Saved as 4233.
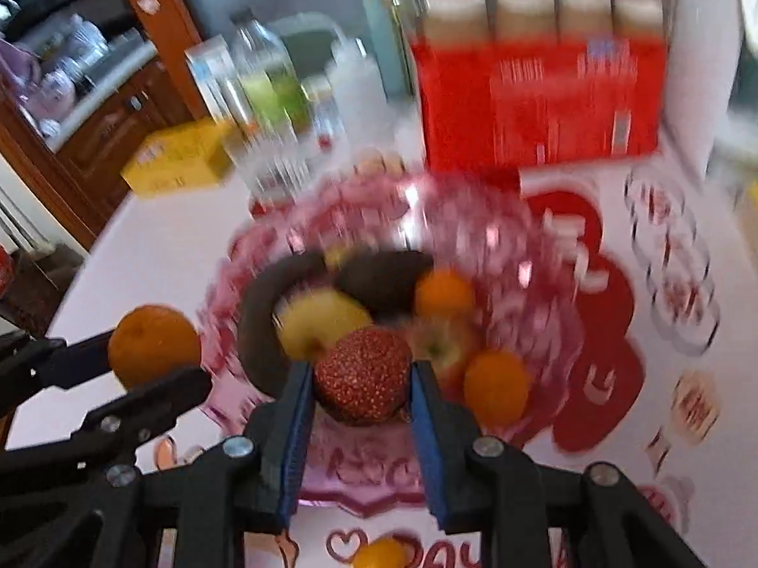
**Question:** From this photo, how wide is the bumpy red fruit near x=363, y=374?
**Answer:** Roughly 2.8 cm.

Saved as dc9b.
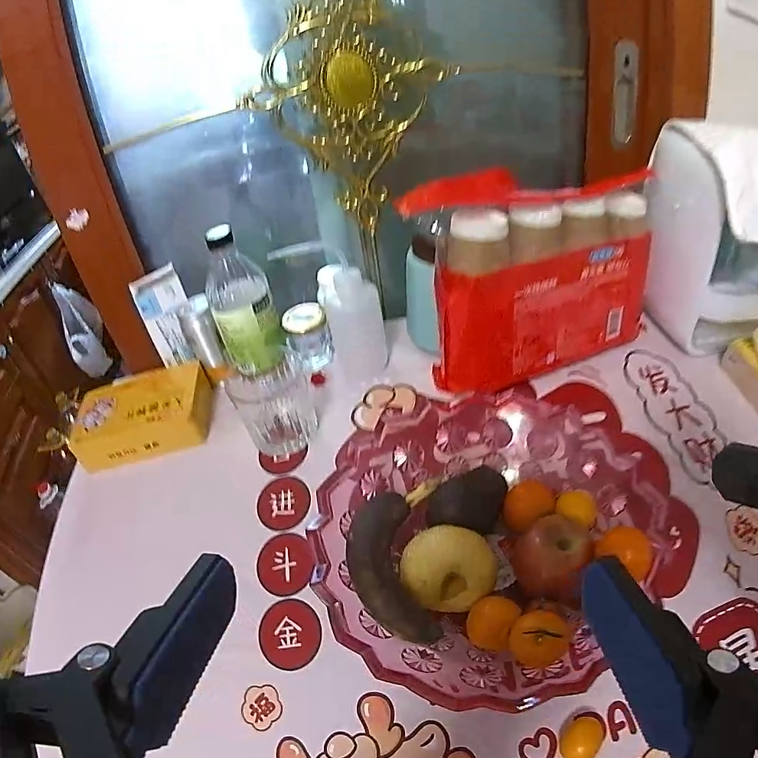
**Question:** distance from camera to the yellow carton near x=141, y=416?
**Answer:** Roughly 48.3 cm.

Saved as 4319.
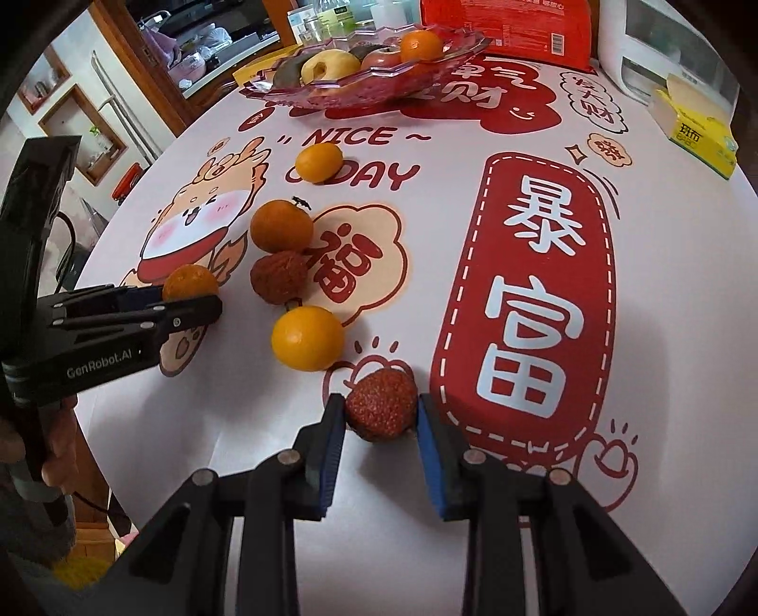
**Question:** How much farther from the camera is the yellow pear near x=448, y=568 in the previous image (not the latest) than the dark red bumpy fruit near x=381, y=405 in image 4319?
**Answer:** 21.4 cm.

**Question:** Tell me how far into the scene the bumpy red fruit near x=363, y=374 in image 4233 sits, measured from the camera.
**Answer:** Roughly 10.8 cm.

